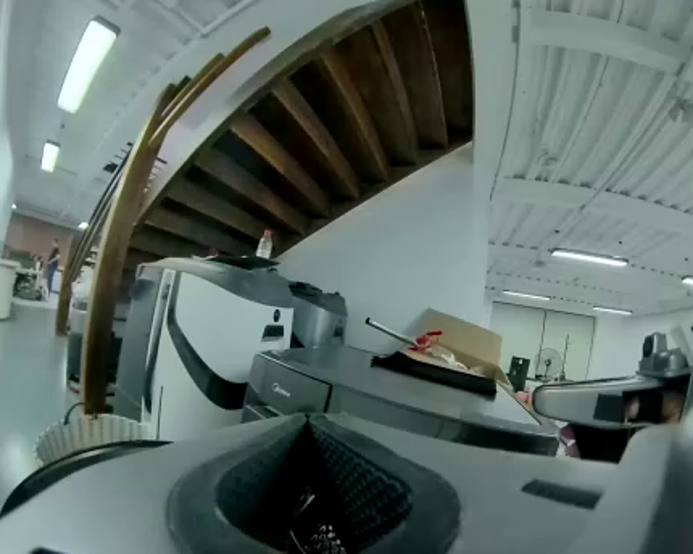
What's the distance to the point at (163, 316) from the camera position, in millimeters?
715

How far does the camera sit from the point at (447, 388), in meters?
0.527

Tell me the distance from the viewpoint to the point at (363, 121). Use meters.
1.376

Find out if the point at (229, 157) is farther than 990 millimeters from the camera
Yes.

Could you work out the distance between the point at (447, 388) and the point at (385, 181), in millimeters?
1778

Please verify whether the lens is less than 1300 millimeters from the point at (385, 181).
No.

